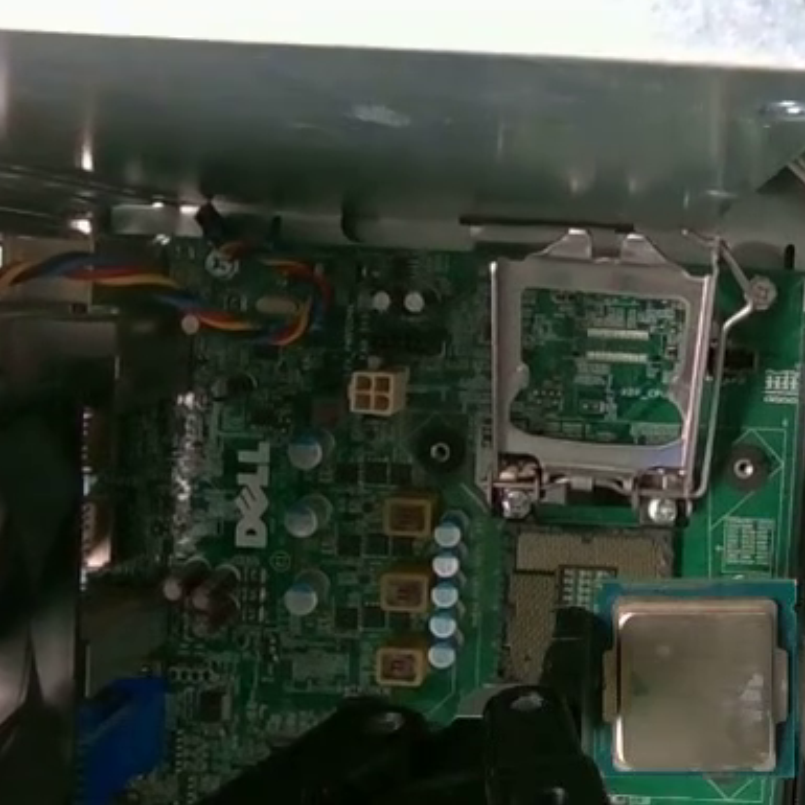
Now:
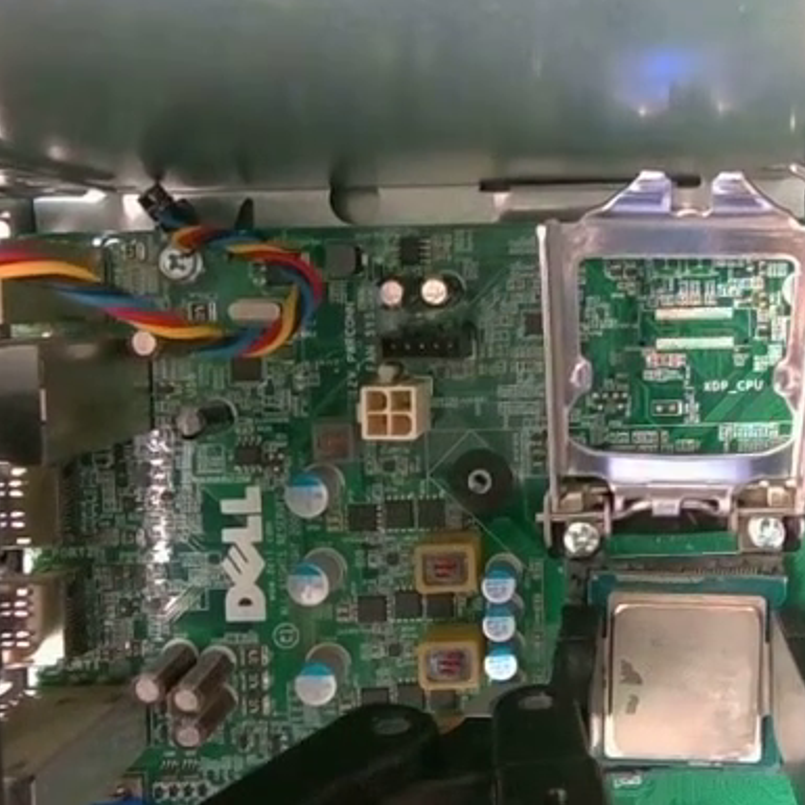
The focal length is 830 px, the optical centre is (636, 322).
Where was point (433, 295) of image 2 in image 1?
[413, 305]
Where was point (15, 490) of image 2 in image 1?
[85, 430]
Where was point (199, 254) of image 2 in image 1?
[238, 260]
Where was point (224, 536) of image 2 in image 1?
[239, 479]
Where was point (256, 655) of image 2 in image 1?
[256, 574]
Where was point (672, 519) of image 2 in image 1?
[586, 493]
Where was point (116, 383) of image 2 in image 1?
[166, 354]
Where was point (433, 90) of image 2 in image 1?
[413, 179]
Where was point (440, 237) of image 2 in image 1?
[423, 259]
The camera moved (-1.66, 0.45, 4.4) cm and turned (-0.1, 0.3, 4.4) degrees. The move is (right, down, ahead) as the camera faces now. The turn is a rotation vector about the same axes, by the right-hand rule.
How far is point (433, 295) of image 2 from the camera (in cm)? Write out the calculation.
Match in image 1: (413, 305)
Lens distortion: small
Without the rotation = (413, 305) rotated by (0.1, -0.3, -4.4) degrees = (408, 321)
Shift in y = 321 - 295 = 26 px
Pixels from centre = 321 - 322 = -1 px
Depth = (focal length × move down - pixels from centre × move ahead) / shift = (830 × 0.45 - (-1) × 4.4) / 26 = (373.5 - (-4.4)) / 26 = 377.9 / 26 = 14.5 cm
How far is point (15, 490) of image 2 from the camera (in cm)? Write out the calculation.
Match in image 1: (85, 430)
Lens distortion: too large to triangulate
Depth ≈ 15.0 cm
